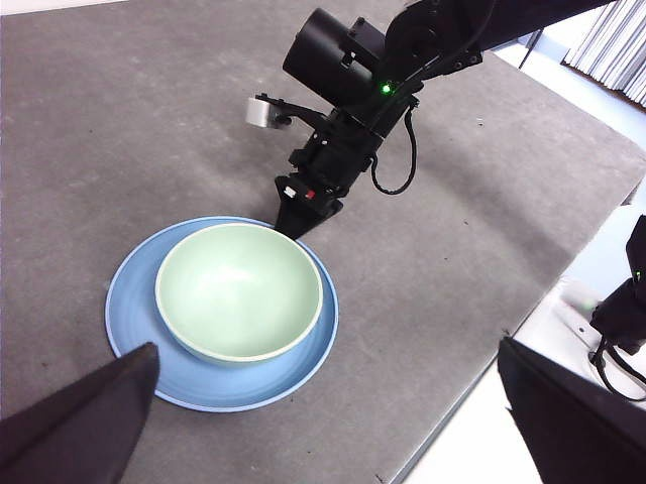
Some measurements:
If the end effector travels 8.6cm straight along where it's pointed, does it stop short of the plate at <194, 383>? yep
Where's the bowl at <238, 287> relative to the claw, left or right? Left for the bowl.
Where does the plate at <194, 383> sit, left or right, with respect to the gripper? From what I can see, left.
